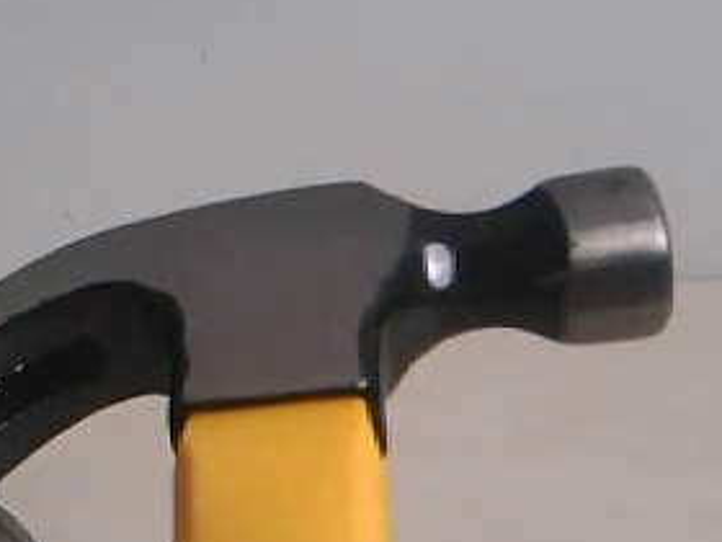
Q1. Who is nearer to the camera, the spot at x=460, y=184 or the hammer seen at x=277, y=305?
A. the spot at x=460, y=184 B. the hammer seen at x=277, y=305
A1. B.

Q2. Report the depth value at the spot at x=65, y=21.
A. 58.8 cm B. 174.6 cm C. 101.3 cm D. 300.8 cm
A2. A.

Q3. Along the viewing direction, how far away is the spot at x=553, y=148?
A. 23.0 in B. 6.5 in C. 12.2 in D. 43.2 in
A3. A.

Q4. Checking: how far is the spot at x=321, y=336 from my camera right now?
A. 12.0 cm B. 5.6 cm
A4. A.

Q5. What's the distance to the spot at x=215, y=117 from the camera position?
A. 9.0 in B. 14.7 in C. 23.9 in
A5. C.

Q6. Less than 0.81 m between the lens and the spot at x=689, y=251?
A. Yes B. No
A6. A.

